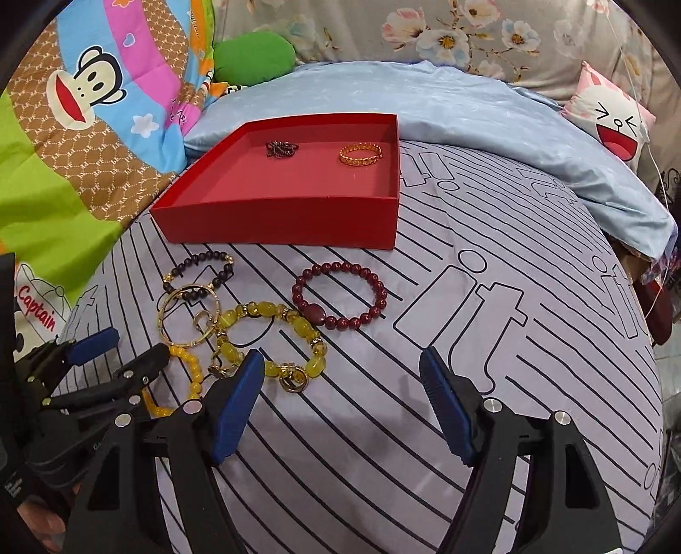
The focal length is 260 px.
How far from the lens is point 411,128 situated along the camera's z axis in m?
0.341

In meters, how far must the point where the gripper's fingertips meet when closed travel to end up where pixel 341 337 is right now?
0.041

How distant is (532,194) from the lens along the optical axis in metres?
0.264

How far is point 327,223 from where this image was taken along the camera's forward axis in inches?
7.76

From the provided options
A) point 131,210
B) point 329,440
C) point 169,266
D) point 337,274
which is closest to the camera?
point 329,440

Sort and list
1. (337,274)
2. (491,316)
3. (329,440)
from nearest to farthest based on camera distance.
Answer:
(329,440), (491,316), (337,274)

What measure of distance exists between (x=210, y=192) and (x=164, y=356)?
233mm

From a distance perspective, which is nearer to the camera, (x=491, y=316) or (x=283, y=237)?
(x=491, y=316)

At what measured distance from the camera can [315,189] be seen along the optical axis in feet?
0.911

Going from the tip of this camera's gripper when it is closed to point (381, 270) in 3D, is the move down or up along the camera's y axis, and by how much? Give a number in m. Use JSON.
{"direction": "up", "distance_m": 0.049}

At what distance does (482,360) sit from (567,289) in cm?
12.3

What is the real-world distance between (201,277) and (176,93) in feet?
1.800

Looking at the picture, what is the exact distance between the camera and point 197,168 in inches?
10.59

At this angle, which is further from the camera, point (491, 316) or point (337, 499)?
point (491, 316)

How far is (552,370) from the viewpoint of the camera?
136mm

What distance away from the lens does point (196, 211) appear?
7.99 inches

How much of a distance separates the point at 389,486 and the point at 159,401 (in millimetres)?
164

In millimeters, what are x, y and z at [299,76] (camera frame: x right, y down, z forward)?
(-154, -756, 717)

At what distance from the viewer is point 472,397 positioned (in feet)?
0.256

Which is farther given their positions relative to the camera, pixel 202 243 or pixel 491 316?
pixel 202 243

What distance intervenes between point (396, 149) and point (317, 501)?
29.9cm

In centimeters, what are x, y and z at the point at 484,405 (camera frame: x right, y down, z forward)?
(4.7, 3.9, 7.1)

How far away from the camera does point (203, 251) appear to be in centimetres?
23.5

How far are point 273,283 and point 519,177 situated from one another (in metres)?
0.352

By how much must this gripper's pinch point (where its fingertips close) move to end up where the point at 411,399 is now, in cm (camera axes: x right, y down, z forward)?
(4.0, 3.0, 1.2)

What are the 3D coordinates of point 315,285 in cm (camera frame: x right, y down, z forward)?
(-2.0, -0.1, 19.8)

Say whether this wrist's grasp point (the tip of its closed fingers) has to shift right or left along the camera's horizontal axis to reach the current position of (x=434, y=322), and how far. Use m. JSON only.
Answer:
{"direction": "right", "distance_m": 0.062}
